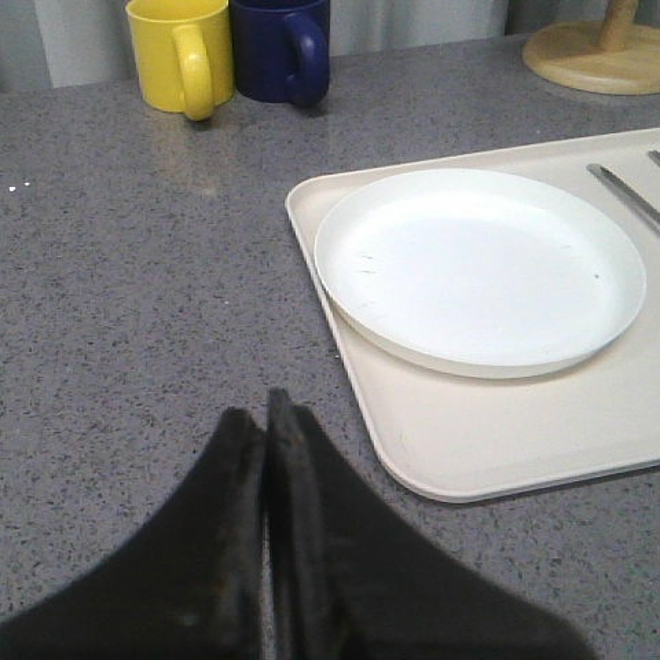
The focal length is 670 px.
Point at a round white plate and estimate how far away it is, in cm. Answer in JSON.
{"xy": [480, 274], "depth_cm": 40.8}
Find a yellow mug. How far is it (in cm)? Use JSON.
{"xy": [182, 40], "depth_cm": 54.0}
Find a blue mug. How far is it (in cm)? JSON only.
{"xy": [279, 35], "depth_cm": 56.0}
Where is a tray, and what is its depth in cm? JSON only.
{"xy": [459, 439], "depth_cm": 32.0}
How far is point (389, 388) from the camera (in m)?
0.345
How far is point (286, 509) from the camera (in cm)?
9.6
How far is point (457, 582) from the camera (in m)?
0.068
